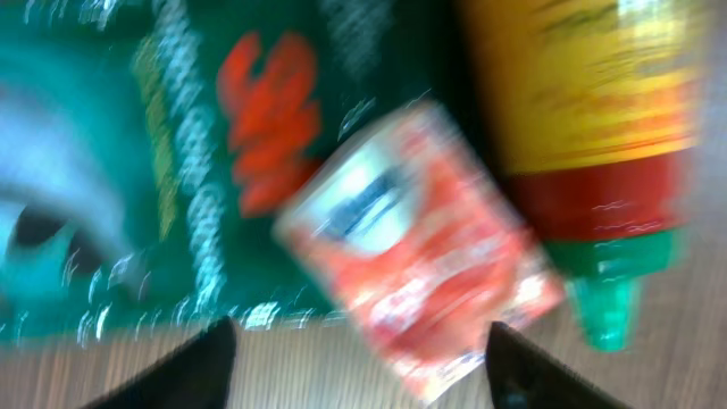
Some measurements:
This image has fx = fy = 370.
From the camera's spot, on which side of the teal packet at (183, 102) should I tell someone to look for the bottle at (586, 64), right or left?
right
To separate the teal packet at (183, 102) from the gripper, is it good advice to move the teal packet at (183, 102) toward the camera image's left?
yes
